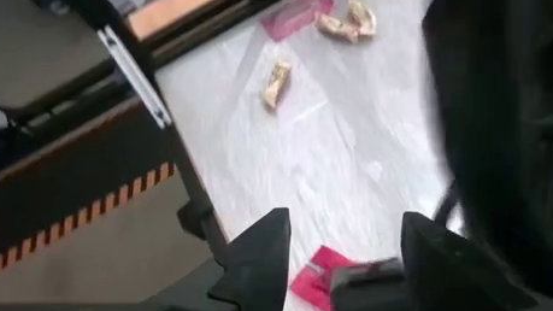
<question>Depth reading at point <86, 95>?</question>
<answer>65.1 centimetres</answer>
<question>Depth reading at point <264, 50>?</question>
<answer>60.1 centimetres</answer>
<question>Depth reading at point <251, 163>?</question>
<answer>50.3 centimetres</answer>
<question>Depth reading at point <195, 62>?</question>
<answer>63.2 centimetres</answer>
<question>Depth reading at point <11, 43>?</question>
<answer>253.9 centimetres</answer>
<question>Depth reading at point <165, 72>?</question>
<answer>64.1 centimetres</answer>
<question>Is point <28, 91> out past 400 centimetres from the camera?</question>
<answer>nope</answer>
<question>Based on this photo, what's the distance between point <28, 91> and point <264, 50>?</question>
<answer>211.3 centimetres</answer>
